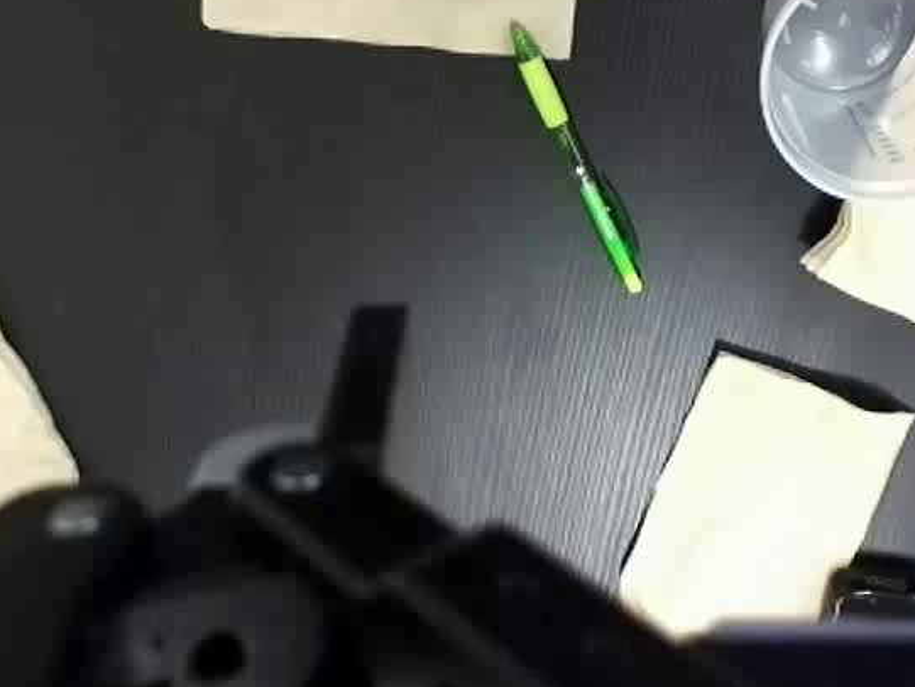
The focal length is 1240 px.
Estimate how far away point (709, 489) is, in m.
0.63
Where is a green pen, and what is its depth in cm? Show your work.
Position in the image: (608, 212)
Endpoints: (514, 23), (642, 286)
Size in pixels = √((642 − 514)² + (286 − 23)²) = 292 px
Actual size ≈ 13.9 cm
Distance = focal length × actual size / size in pixels = 1240 × 13.9 / 292 = 59.0 cm
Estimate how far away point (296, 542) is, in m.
0.10
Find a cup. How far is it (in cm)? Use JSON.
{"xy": [893, 60], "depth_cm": 55.8}
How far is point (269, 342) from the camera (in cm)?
62.0
